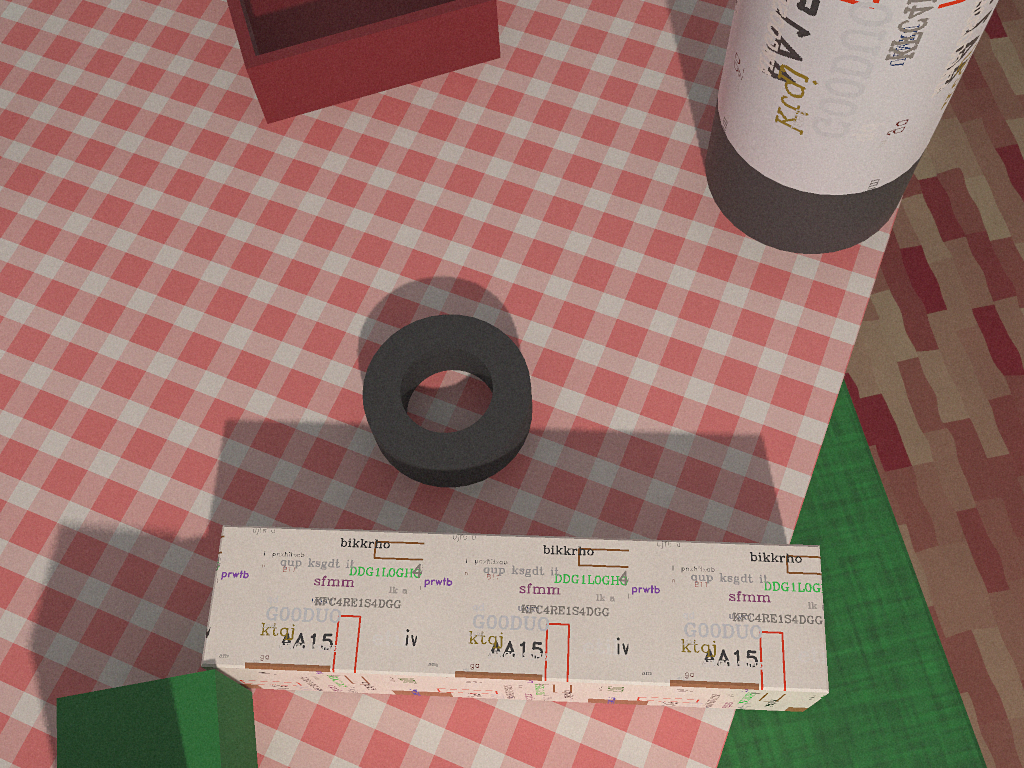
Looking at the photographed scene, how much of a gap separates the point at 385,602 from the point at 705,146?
8.83 inches

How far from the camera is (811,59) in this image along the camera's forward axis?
334 mm

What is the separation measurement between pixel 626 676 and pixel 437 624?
57 millimetres

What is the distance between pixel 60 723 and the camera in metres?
0.324

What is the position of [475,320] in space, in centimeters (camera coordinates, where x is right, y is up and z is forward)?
(-1.3, 2.2, 39.8)

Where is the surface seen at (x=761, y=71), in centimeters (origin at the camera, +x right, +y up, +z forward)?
(7.8, 9.8, 35.5)

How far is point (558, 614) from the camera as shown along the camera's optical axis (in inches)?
13.13

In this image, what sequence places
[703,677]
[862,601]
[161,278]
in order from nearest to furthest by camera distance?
[703,677], [862,601], [161,278]

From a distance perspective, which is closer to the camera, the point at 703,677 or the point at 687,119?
the point at 703,677

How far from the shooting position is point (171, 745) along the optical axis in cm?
32.0

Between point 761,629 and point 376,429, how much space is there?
142 millimetres

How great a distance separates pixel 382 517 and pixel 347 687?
61 millimetres

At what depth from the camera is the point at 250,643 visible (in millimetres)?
334

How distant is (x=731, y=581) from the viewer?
1.100ft

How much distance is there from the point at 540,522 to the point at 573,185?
5.41 inches

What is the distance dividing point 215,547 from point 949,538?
1.059 metres

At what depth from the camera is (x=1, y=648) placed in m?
0.377

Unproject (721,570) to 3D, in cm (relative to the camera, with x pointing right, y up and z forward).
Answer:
(6.2, -5.6, 33.7)

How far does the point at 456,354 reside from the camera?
0.399 m

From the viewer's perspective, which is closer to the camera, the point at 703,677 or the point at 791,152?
the point at 703,677

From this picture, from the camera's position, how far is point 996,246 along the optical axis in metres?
1.407

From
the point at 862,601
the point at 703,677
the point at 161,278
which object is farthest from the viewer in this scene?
the point at 161,278

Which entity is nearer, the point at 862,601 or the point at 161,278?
the point at 862,601
